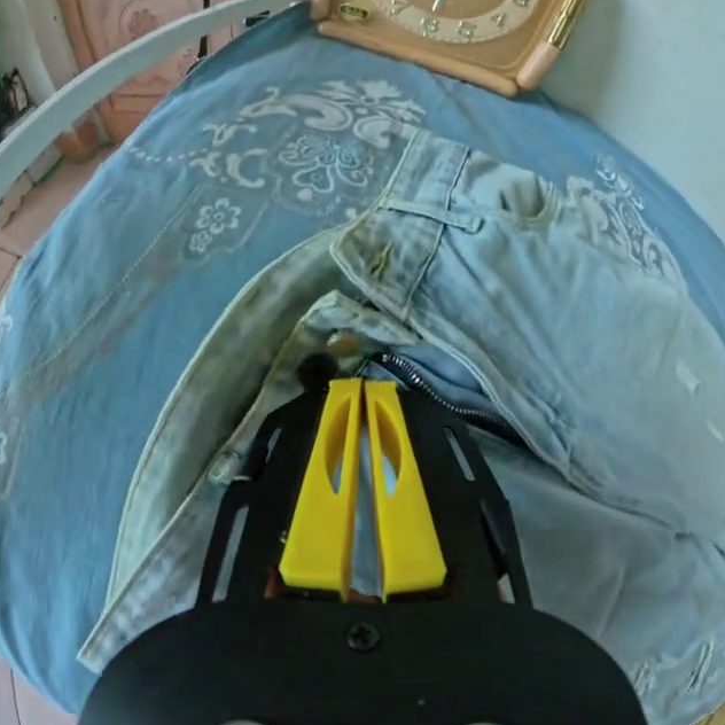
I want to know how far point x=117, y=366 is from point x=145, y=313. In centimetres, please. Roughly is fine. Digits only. 5
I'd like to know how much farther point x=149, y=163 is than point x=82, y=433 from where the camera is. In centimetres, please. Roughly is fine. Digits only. 9
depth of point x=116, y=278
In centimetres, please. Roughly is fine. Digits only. 23
